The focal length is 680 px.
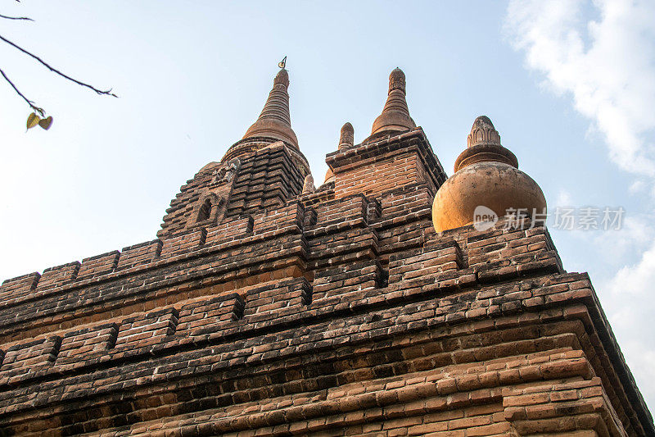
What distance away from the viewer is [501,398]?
462 centimetres

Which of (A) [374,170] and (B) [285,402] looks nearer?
(B) [285,402]

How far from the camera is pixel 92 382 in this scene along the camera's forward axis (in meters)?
6.11

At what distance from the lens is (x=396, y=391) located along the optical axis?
195 inches

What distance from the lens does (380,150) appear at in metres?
10.3

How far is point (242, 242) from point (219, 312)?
5.76ft

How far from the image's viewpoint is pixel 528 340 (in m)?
4.82

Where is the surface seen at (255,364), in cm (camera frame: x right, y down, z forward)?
(-59, 119, 553)

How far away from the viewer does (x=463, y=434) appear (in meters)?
4.57

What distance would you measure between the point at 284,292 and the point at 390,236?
62.0 inches

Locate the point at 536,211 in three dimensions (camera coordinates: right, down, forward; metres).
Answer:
(1.89, -0.06, 6.15)

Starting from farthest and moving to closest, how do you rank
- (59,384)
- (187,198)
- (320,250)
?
(187,198) → (320,250) → (59,384)

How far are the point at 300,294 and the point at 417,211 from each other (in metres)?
2.01

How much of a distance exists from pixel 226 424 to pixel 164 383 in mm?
767

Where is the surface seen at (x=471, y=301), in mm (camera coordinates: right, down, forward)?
(1074, 618, 5078)

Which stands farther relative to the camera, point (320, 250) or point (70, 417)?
point (320, 250)

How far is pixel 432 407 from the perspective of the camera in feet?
15.7

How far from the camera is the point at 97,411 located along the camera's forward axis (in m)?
5.95

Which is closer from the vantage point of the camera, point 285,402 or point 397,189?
point 285,402

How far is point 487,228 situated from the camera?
5988 millimetres

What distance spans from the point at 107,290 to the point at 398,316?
418 centimetres

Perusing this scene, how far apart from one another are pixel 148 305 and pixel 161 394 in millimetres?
2238

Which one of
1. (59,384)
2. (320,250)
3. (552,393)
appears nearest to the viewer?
(552,393)
